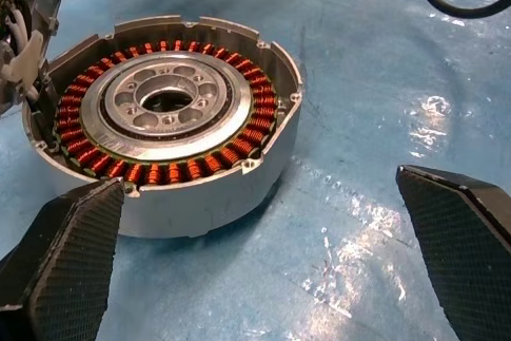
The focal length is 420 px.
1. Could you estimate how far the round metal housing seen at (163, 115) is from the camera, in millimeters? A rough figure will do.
144 mm
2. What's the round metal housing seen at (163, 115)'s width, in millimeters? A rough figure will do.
91 mm
